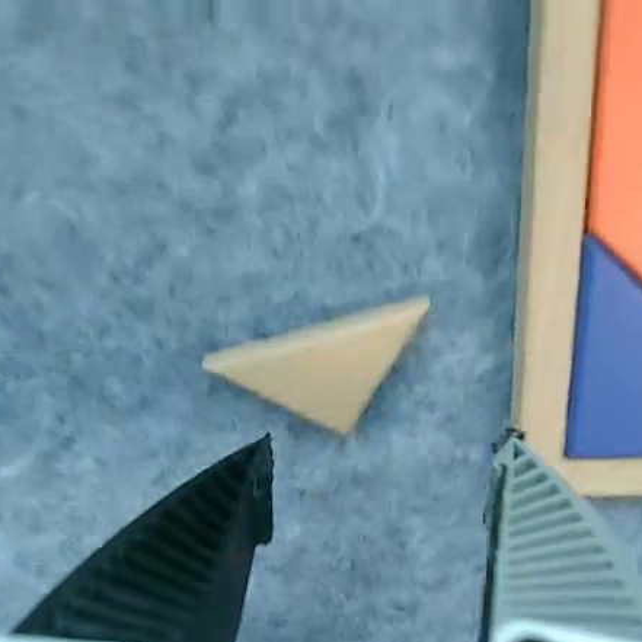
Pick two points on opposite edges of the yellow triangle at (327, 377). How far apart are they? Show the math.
Actual span ~ 2.5 cm
Edge pixels: (314, 326), (343, 433)
Span in pixels = sqrt((343 - 314)**2 + (433 - 326)**2) = 111 px
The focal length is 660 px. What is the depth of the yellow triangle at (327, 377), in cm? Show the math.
Depth = focal length * actual span / span in pixels = 660 * 2.5 / 111 = 14.9 cm
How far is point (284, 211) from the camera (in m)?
0.134
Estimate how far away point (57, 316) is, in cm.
14.4
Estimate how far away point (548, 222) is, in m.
0.126
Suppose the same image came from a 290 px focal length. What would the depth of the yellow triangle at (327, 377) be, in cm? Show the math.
Depth = focal length * actual span / span in pixels = 290 * 2.5 / 111 = 6.5 cm
